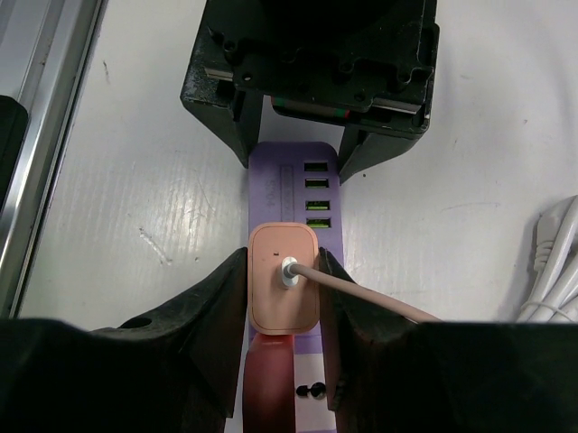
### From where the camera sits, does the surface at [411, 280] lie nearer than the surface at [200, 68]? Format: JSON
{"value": false}

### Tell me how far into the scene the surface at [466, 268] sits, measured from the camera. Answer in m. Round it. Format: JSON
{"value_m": 0.22}

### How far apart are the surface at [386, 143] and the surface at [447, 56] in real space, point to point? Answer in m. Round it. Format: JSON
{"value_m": 0.16}

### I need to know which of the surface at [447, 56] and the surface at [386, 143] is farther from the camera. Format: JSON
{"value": "surface at [447, 56]"}

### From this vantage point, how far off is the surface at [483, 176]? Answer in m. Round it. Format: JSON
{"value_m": 0.23}

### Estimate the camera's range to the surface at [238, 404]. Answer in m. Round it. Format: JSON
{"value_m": 0.19}

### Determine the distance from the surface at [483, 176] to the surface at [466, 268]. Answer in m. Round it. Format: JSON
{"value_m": 0.06}

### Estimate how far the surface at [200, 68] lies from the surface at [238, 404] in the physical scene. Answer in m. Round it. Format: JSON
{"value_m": 0.17}

